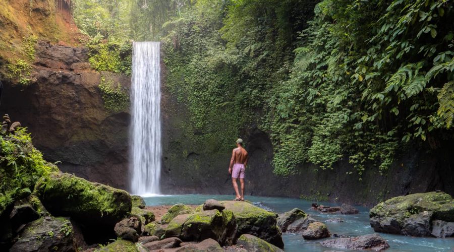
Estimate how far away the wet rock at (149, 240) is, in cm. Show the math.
Edge pixels: (138, 240), (159, 239)
Real size ≈ 32.5 cm
Apparent size = √((159 − 138)² + (240 − 239)²) = 21 px
Focal length ≈ 380 px
Depth = focal length × real size / apparent size = 380 × 32.5 / 21 = 588.1 cm
